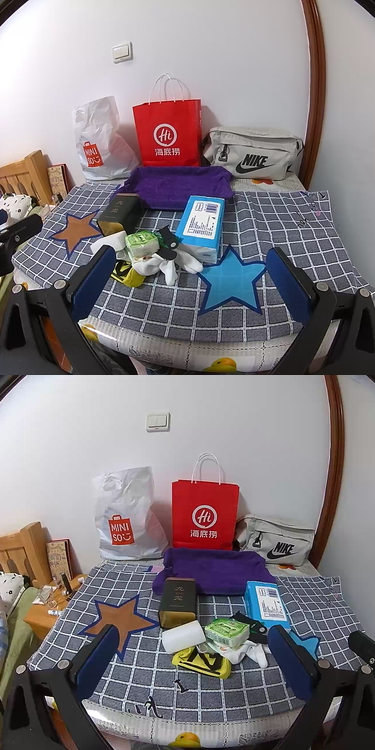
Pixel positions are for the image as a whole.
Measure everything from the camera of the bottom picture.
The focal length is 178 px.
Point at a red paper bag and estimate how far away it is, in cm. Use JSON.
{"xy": [204, 516], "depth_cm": 58.8}
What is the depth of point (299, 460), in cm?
55.1
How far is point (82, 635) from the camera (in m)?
0.333
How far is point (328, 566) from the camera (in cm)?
69.1
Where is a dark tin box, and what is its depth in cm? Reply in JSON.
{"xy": [178, 601], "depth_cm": 37.5}
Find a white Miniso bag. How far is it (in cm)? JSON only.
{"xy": [125, 519], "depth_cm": 49.8}
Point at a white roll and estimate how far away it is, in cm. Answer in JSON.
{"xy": [184, 636], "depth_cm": 31.9}
